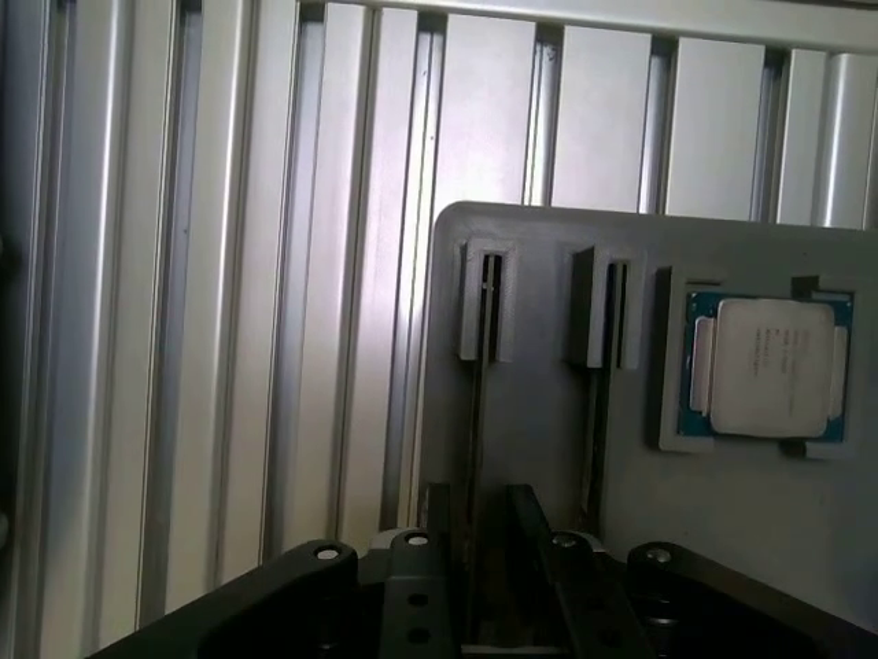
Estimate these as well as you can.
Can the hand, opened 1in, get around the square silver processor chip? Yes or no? No
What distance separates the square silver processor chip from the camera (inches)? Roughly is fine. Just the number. 6
